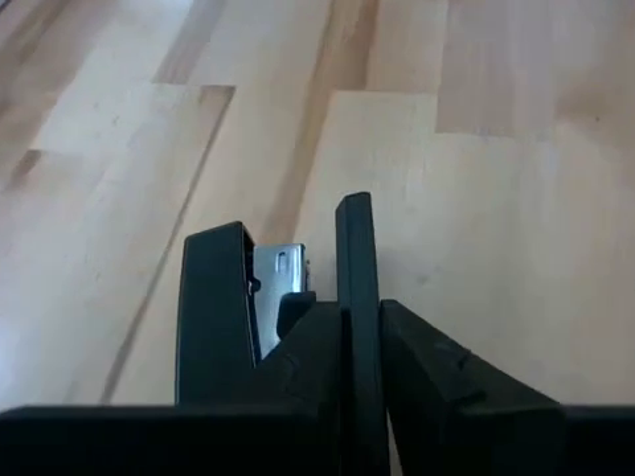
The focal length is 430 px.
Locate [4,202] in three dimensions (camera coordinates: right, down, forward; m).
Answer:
(-0.131, -0.015, 0.179)

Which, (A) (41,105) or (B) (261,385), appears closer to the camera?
(B) (261,385)

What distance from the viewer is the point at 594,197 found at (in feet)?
0.469

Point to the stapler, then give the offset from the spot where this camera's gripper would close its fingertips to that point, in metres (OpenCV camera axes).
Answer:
(355, 246), offset (-0.002, -0.018, -0.004)

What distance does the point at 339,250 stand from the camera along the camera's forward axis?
0.108 meters

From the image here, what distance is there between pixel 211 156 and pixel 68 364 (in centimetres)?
9.1

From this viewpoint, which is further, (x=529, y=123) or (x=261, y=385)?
(x=529, y=123)

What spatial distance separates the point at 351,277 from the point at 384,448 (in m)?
0.037

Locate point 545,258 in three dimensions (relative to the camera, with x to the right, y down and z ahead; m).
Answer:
(0.073, 0.007, 0.135)

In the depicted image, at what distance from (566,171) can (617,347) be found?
0.062m

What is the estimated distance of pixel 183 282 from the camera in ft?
0.366

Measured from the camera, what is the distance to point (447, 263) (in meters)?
0.139

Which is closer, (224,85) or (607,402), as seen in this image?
(607,402)

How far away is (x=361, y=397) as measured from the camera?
0.086 meters

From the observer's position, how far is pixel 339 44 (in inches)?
7.77

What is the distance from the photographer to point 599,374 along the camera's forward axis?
117 mm

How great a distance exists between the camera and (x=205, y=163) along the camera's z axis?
17.4 cm

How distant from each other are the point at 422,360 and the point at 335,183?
3.87 inches
